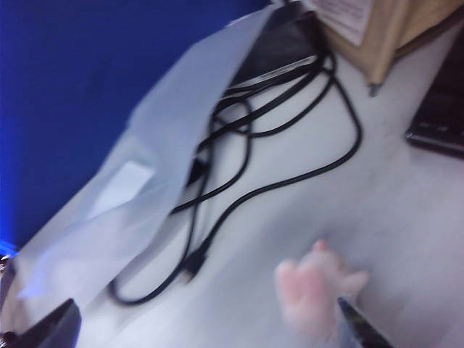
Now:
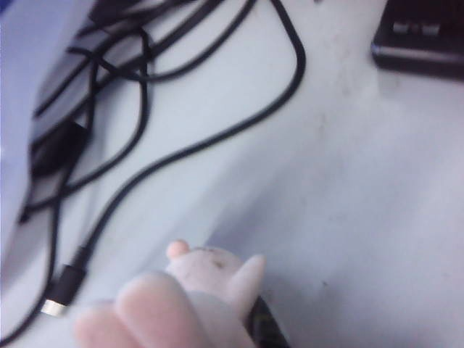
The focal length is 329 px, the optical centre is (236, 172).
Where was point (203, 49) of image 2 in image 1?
[290, 118]
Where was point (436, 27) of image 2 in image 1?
[446, 127]
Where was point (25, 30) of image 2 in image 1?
[184, 100]
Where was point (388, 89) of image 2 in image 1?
[416, 159]
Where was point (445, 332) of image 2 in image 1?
[440, 301]
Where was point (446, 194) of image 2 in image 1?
[446, 225]
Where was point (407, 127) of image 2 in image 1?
[426, 183]
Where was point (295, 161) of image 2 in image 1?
[353, 197]
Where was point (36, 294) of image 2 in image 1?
[168, 269]
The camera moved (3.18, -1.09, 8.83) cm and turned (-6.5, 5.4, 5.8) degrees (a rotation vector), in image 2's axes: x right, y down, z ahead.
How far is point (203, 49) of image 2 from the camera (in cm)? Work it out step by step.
In image 1: (290, 118)
Lens distortion: small
Corrected for the turn = (290, 118) rotated by (6.5, -5.4, -5.8) degrees = (252, 76)
Parallax in x = 252 − 203 = 49 px
Pixels from centre = 252 − 236 = 16 px
Depth = (focal length × move right − pixels from centre × move ahead) / parallax = (329 × 3.18 − 16 × 8.83) / 49 = (1046.22 − 141.28) / 49 = 904.94 / 49 = 18.5 cm
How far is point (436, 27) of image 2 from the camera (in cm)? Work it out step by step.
In image 1: (446, 127)
Lens distortion: small
Corrected for the turn = (446, 127) rotated by (6.5, -5.4, -5.8) degrees = (402, 73)
Parallax in y = 73 − 27 = 46 px
Pixels from centre = 73 − 172 = -99 px
Depth = (focal length × move down − pixels from centre × move ahead) / parallax = (329 × (-1.09) − (-99) × 8.83) / 46 = (-358.61 − (-874.17)) / 46 = 515.56 / 46 = 11.2 cm
